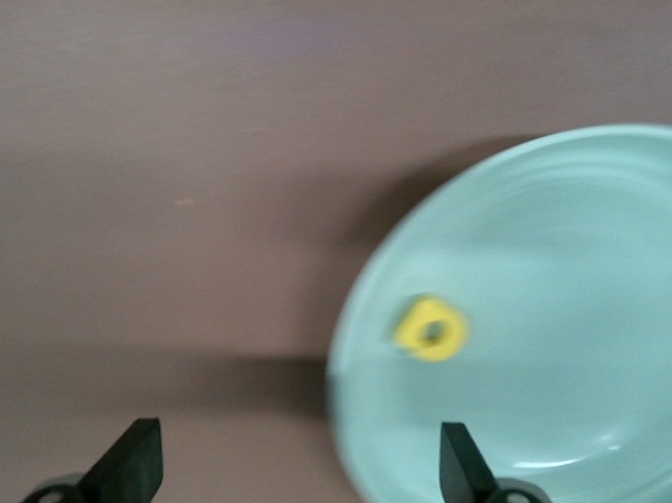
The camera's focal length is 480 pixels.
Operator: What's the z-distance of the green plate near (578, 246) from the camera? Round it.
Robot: 19 cm
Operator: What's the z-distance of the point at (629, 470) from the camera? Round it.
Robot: 22 cm
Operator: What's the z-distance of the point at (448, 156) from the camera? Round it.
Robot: 19 cm
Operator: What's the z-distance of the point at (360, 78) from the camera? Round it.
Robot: 18 cm
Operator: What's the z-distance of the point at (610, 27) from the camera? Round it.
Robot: 17 cm
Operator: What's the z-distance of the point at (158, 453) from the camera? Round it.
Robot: 15 cm
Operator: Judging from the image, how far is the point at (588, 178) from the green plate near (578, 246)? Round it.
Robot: 3 cm
